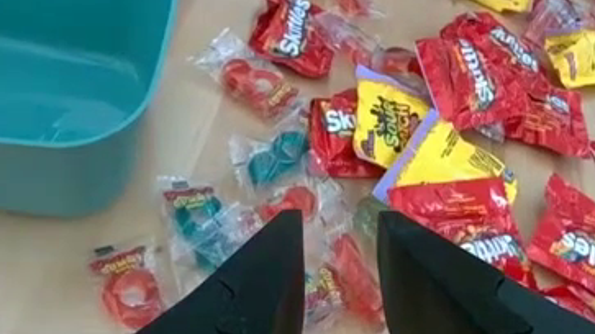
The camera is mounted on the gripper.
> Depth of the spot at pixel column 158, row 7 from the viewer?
approx. 289 mm
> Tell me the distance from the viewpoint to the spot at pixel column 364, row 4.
approx. 434 mm
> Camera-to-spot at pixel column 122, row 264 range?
approx. 258 mm
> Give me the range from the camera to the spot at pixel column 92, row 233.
approx. 265 mm
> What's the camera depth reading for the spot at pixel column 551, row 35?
approx. 462 mm
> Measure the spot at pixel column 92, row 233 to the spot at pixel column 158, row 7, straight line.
approx. 126 mm
